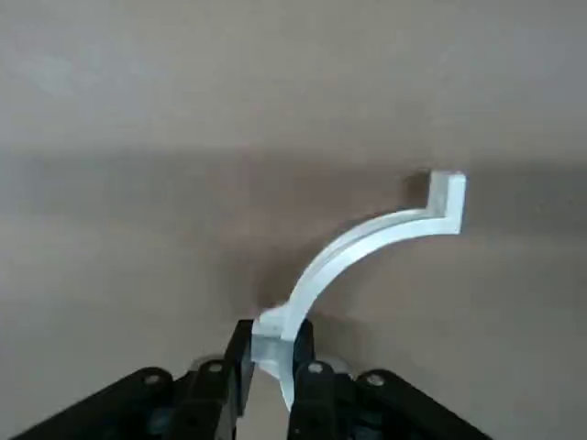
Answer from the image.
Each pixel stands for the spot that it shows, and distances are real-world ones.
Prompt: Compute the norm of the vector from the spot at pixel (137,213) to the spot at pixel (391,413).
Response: 12.0cm

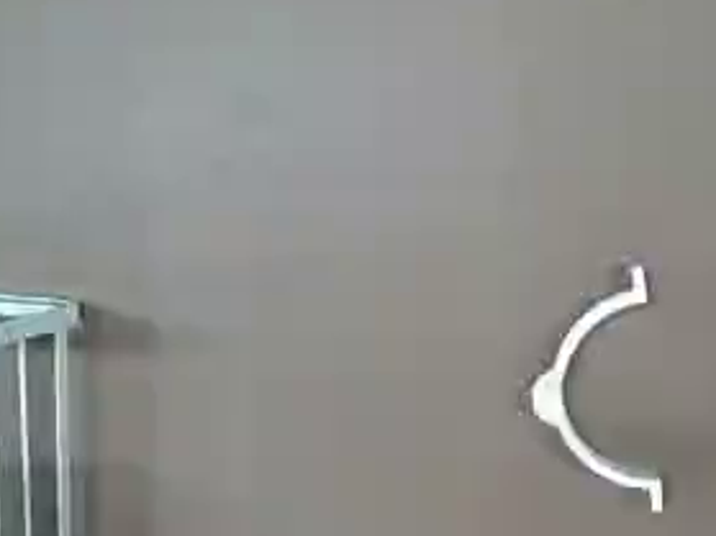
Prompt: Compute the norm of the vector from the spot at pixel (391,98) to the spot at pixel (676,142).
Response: 16.9cm

